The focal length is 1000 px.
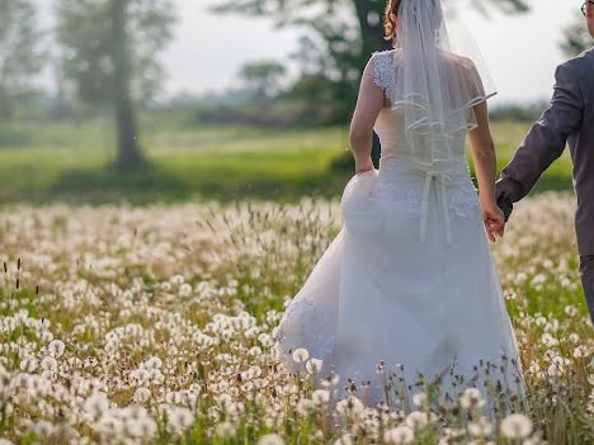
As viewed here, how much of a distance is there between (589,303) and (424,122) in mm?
1538

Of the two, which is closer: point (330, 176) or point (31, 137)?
point (330, 176)

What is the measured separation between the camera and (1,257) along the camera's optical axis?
11.8 m

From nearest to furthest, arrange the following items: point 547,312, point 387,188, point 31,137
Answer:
point 387,188, point 547,312, point 31,137

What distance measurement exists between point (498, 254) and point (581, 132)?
18.4 feet

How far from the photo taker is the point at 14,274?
1062cm

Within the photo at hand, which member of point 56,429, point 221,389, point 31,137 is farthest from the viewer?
point 31,137

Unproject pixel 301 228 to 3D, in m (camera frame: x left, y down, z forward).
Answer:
(-0.05, 0.06, 10.07)

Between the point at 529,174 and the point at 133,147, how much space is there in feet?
115

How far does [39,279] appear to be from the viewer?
34.0 ft

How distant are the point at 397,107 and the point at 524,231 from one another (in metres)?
7.65

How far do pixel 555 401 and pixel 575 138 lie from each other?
173cm

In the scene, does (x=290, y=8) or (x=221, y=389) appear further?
(x=290, y=8)

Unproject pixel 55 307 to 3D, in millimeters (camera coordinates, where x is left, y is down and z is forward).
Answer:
(2060, 725, 8613)

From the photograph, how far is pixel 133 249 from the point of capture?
511 inches

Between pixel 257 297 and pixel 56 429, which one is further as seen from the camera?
pixel 257 297

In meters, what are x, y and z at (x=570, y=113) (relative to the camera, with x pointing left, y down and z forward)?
(-1.65, -0.66, 6.00)

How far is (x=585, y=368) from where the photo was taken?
20.6ft

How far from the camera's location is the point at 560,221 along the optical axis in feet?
47.4

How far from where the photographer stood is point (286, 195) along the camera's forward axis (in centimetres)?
1181

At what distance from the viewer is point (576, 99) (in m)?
6.01

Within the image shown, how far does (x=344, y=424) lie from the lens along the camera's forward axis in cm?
497

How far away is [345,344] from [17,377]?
2.59 metres
